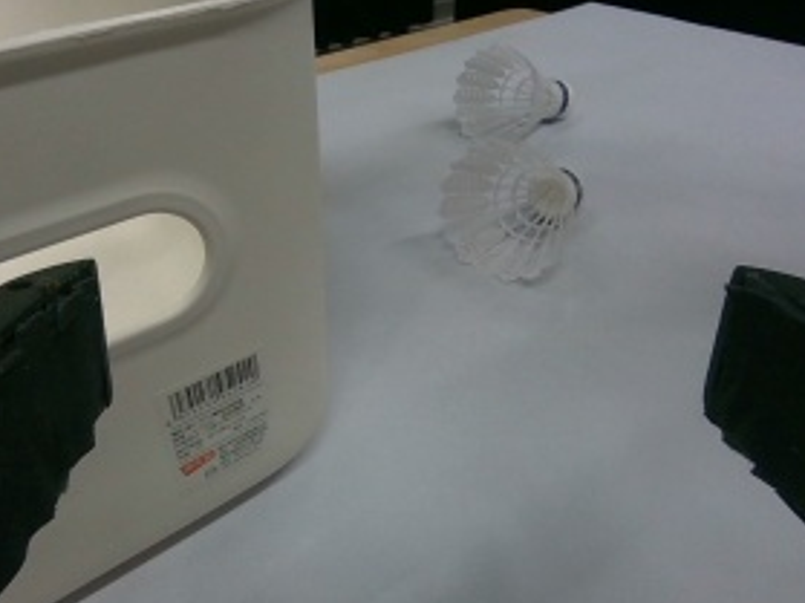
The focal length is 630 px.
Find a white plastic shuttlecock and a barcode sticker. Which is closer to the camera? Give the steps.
White plastic shuttlecock: at (509, 99), depth ≈ 40.5 cm
Barcode sticker: at (214, 408), depth ≈ 16.1 cm
Compare the depths: 16.1 < 40.5
Closer: barcode sticker
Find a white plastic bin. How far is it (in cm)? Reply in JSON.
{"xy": [99, 137], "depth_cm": 11.1}
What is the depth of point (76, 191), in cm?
11.3
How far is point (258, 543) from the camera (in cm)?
18.4
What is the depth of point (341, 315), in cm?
26.9
